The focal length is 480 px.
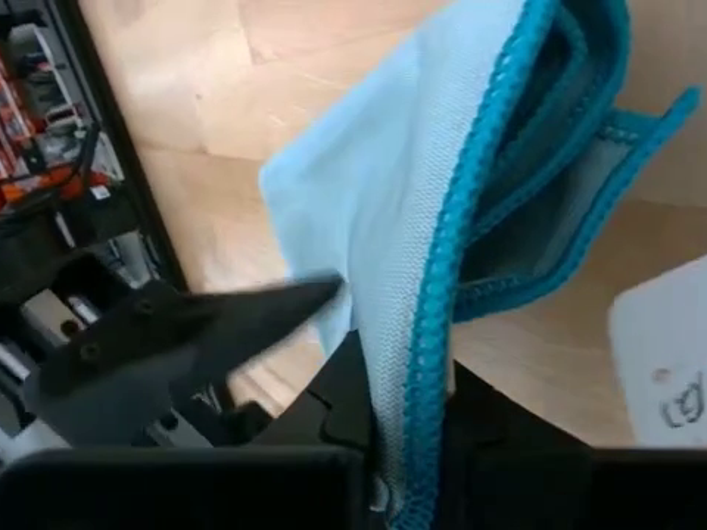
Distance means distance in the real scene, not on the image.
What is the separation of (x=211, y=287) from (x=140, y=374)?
0.35 metres

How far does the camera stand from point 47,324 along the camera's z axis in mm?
145

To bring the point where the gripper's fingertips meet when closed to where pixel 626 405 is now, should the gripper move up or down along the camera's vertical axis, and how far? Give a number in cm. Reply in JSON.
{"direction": "down", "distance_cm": 2.1}

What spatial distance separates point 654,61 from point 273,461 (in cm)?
10.8

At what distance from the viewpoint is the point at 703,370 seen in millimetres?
110

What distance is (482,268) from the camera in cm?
12.1

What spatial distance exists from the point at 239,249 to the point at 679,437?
0.951 ft

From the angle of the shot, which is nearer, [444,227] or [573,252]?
[444,227]

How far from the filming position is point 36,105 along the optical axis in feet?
5.95

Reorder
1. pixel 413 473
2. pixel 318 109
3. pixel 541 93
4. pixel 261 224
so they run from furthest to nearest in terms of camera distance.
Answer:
pixel 261 224
pixel 318 109
pixel 541 93
pixel 413 473

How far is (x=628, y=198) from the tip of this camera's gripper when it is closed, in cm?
6.8

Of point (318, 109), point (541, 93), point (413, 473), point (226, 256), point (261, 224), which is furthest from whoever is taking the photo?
point (226, 256)

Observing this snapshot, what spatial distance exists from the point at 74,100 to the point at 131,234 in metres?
0.15

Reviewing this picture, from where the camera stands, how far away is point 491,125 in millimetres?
72

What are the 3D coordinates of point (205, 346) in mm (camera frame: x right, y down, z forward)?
(-41, 22, 128)

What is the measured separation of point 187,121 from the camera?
0.33 metres

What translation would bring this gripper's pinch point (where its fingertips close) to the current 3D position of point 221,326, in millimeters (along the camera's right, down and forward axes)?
(-43, -2, 22)

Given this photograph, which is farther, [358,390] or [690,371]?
[690,371]

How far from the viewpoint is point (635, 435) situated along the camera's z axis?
0.14 m

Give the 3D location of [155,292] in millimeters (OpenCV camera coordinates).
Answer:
(-66, 9, 155)

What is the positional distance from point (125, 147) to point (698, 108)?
496 millimetres

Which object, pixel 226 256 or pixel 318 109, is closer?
pixel 318 109

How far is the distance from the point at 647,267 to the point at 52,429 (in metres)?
0.16

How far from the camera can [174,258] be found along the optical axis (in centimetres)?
53.9

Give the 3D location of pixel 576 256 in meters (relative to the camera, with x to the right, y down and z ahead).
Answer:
(0.053, -0.002, 0.115)

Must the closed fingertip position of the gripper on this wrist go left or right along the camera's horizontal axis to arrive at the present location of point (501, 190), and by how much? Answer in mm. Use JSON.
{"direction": "right", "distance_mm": 27}

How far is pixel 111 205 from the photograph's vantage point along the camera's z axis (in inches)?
19.32
